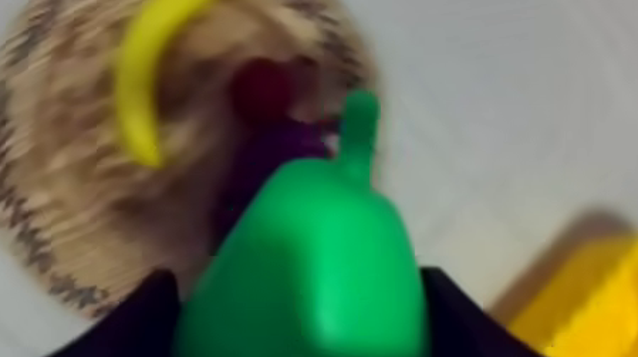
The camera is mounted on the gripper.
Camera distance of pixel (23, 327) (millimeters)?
Maybe 365 mm.

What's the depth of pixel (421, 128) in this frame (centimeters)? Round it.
It's roughly 42 cm from the lens.

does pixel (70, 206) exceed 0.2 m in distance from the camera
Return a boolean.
True

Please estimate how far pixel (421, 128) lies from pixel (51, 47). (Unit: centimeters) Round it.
I get 29 cm.

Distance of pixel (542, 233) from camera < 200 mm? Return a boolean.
False

